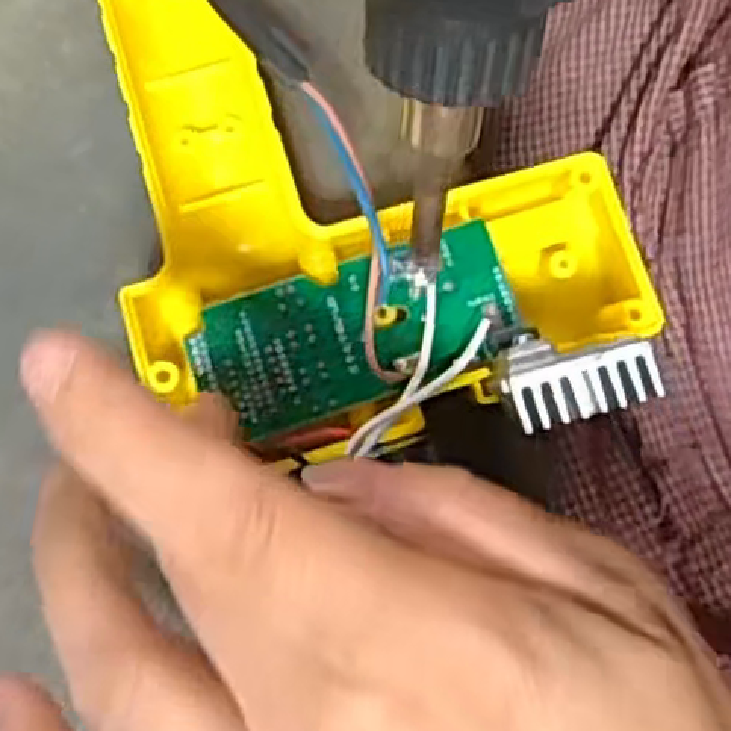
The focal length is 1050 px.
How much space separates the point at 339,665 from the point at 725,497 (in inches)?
11.83

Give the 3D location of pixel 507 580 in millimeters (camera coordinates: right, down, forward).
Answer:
(23, 33, 181)

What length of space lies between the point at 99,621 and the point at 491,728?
0.213ft

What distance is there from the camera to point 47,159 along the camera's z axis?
0.264m

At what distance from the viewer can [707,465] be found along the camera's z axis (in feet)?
1.415

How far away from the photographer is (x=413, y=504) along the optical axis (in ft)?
0.610

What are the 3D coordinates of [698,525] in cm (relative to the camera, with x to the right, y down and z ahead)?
(12.5, 5.7, 42.4)

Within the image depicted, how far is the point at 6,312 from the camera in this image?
261 mm

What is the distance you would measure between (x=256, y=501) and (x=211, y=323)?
9.9 cm

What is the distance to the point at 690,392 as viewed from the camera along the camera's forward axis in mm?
434

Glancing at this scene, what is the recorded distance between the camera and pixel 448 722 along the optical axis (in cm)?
16.3

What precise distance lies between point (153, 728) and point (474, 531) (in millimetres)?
59

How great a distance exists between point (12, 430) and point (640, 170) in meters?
0.276

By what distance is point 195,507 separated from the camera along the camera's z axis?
15.5 centimetres

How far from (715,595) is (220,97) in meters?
0.278

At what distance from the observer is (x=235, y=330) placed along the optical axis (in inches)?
9.80

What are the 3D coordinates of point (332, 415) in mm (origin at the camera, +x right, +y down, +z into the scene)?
(-8, 10, 247)

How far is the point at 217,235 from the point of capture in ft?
0.824
